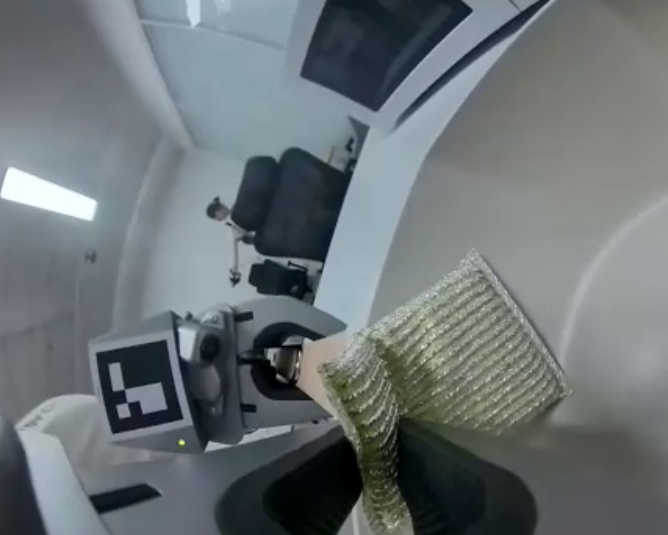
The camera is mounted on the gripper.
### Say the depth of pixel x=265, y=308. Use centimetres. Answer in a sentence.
The estimated depth of pixel x=265, y=308 from the camera is 17.6 centimeters.

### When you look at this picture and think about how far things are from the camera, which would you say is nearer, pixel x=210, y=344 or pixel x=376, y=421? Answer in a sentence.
Weighing pixel x=210, y=344 against pixel x=376, y=421 for camera distance, the nearer is pixel x=376, y=421.

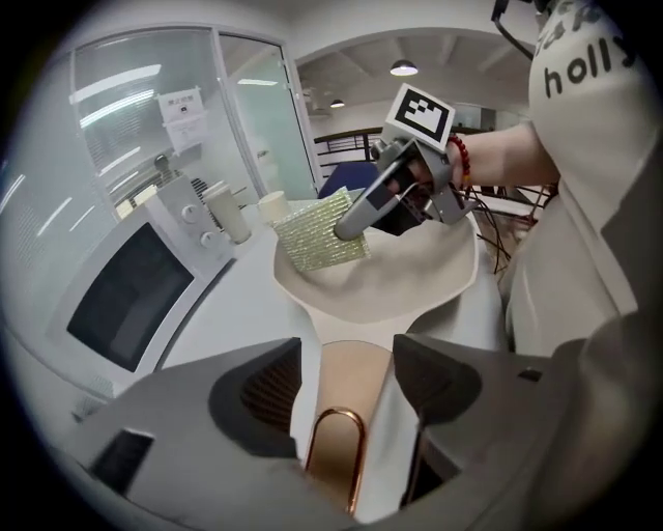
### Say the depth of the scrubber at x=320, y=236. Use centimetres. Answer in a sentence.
The estimated depth of the scrubber at x=320, y=236 from the camera is 19.2 centimeters.

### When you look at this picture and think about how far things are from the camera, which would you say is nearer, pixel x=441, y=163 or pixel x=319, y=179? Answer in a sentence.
Weighing pixel x=441, y=163 against pixel x=319, y=179 for camera distance, the nearer is pixel x=441, y=163.

